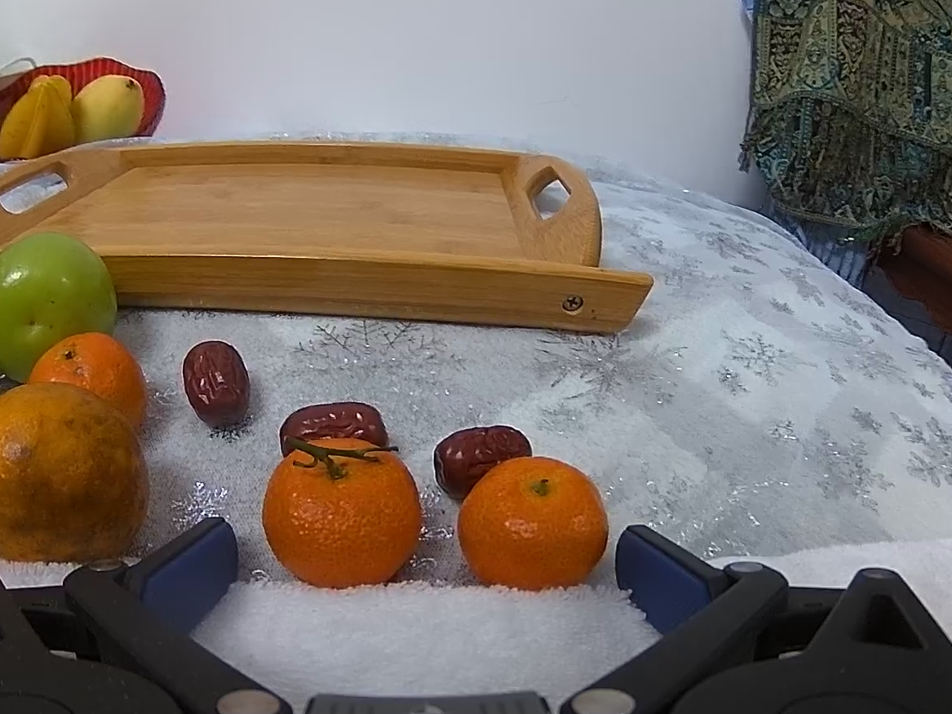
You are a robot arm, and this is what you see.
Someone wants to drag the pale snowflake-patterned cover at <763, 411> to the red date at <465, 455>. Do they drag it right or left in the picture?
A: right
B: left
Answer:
B
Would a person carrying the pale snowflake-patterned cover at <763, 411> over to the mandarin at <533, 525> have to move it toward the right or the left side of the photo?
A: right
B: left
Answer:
B
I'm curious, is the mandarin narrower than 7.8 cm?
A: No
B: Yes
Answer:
B
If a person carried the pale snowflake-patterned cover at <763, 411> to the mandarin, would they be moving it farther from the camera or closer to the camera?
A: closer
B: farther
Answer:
A
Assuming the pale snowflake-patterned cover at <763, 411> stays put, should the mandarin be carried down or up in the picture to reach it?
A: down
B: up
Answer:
B
